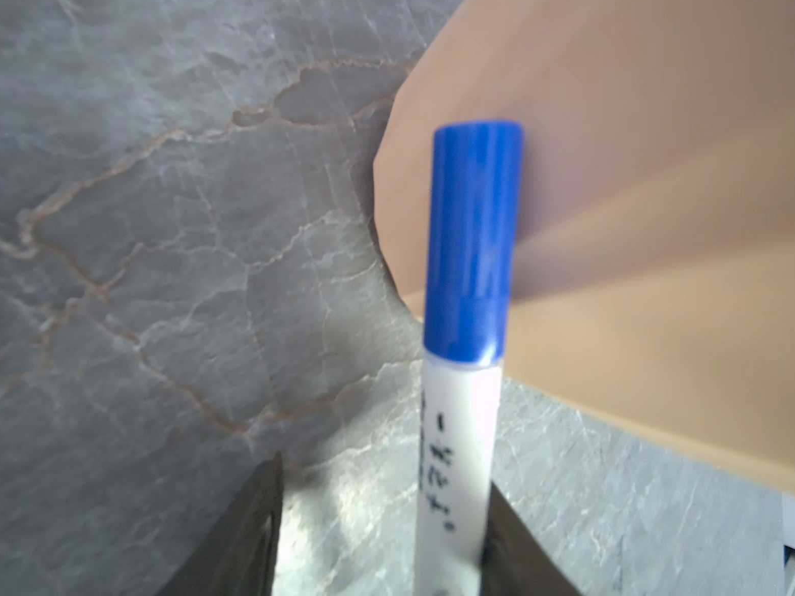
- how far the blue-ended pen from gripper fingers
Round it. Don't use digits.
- Four centimetres
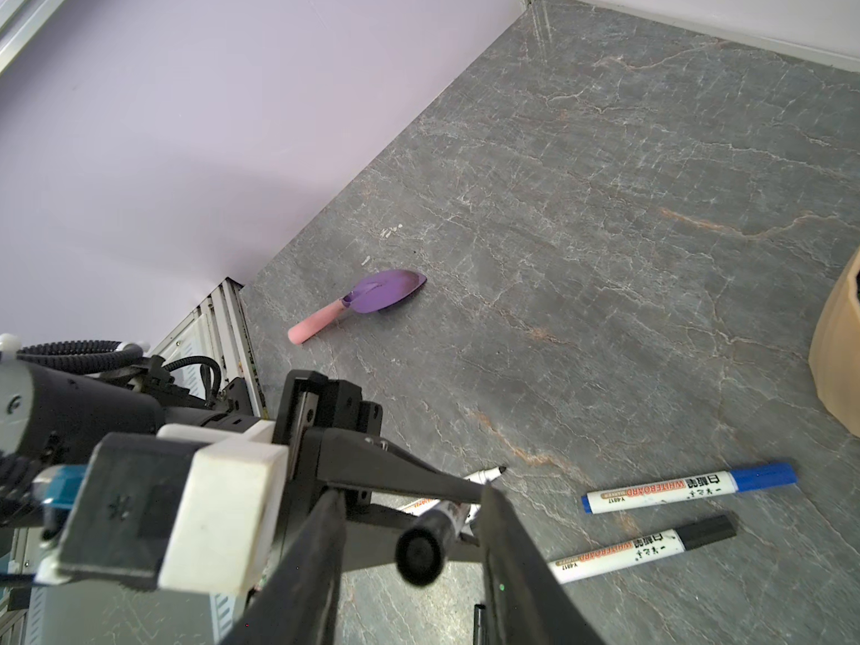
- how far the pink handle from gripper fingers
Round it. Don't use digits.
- Forty-four centimetres
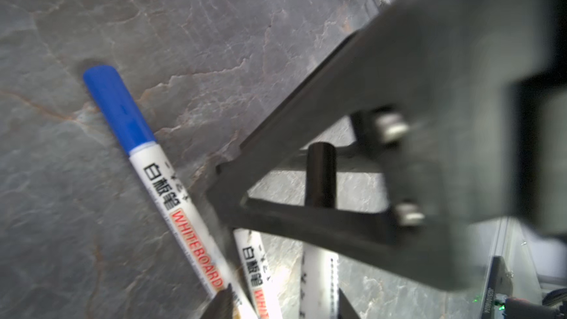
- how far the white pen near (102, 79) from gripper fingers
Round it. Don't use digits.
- Eleven centimetres
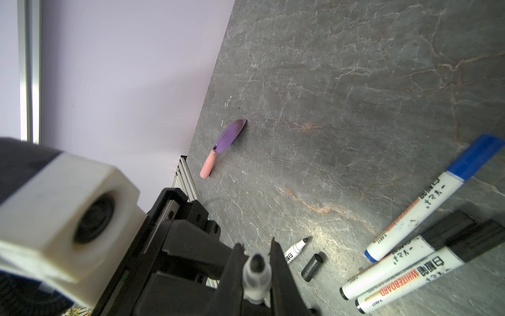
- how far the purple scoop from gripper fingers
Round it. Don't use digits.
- Thirty-two centimetres
